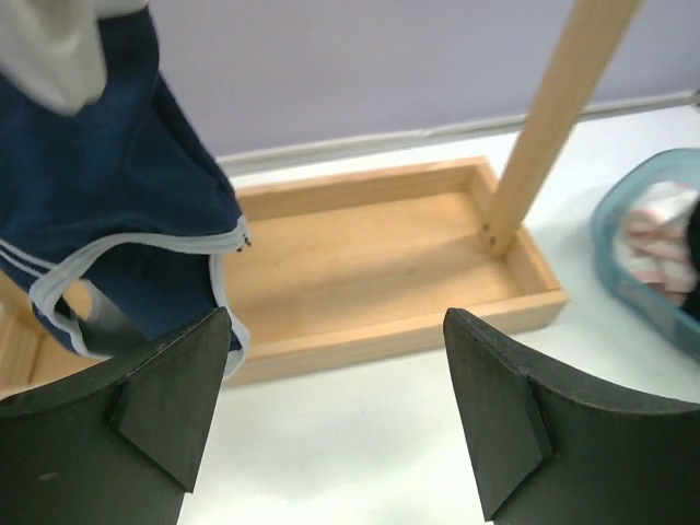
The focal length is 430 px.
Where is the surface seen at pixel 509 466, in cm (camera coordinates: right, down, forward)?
(3.2, 4.1, 8.8)

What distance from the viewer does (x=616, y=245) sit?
511mm

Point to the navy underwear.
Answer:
[121,197]

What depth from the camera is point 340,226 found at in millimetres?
562

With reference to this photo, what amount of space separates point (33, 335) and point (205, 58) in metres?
0.38

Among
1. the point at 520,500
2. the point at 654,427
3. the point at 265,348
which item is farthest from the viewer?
the point at 265,348

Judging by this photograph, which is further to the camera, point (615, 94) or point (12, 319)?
point (615, 94)

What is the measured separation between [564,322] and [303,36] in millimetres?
473

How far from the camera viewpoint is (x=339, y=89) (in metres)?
0.62

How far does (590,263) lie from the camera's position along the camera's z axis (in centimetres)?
53.3

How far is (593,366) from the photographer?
1.456ft

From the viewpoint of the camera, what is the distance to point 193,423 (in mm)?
114

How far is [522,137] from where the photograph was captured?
1.387 ft

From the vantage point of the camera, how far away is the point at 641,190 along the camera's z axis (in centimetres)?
51.0

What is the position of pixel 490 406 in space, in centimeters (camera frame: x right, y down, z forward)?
(3.2, 3.2, 10.0)

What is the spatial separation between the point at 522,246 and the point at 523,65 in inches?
13.57
